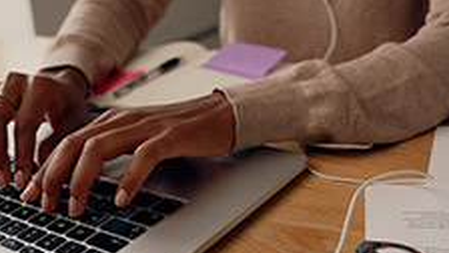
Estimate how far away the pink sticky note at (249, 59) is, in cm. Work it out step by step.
Opposite edges: (203, 65), (286, 52)
Actual size across the line of sight ≈ 12.6 cm
Size in pixels = √((286 - 203)² + (65 - 52)²) = 84 px
Focal length ≈ 630 px
Depth = focal length · actual size / size in pixels = 630 · 12.6 / 84 = 94.5 cm
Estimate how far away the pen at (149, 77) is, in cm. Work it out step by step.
Opposite edges: (112, 96), (181, 58)
Actual size across the line of sight ≈ 11.6 cm
Size in pixels = √((181 - 112)² + (96 - 58)²) = 79 px
Depth = focal length · actual size / size in pixels = 630 · 11.6 / 79 = 92.5 cm
